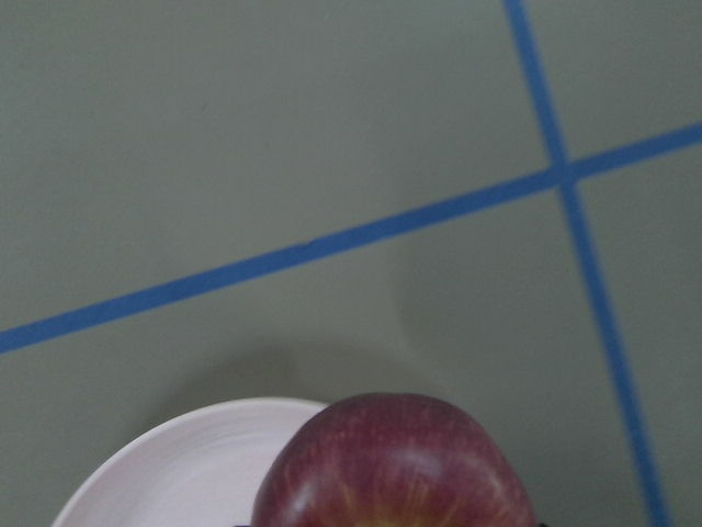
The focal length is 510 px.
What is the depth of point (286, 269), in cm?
26.1
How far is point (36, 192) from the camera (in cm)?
25.5
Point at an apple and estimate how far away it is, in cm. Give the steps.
Pixel: (381, 460)
Endpoints: (275, 460), (505, 460)
Apparent size = 505 - 275 = 230 px
True size ≈ 6.9 cm
Distance from the camera = focal length * true size / apparent size = 510 * 6.9 / 230 = 15.3 cm
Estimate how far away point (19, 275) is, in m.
0.253
